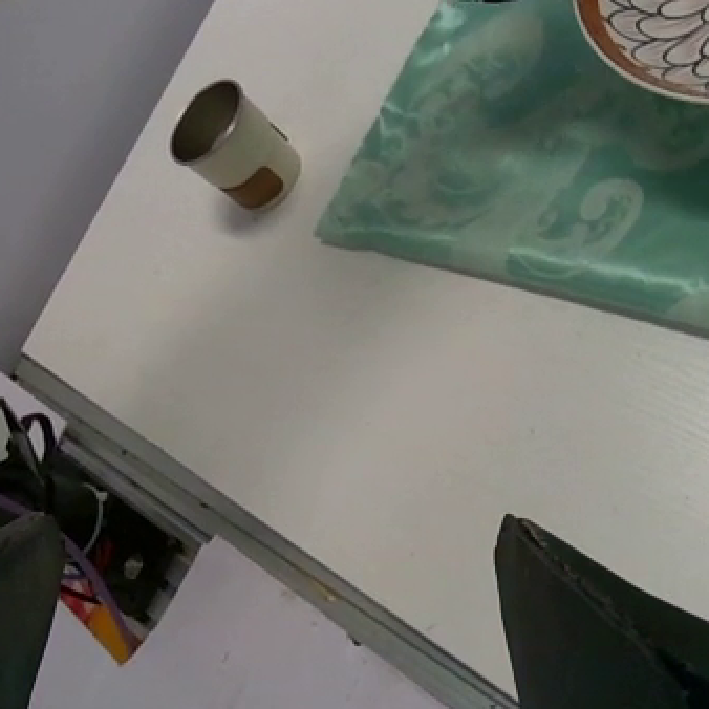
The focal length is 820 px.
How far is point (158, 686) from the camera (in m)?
0.59
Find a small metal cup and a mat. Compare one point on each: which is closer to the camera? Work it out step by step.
Small metal cup: pixel (233, 145), depth: about 63.2 cm
Mat: pixel (649, 200), depth: about 46.7 cm
Comparison: 46.7 < 63.2
Answer: mat
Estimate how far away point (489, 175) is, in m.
0.55
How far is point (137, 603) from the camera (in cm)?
62.3
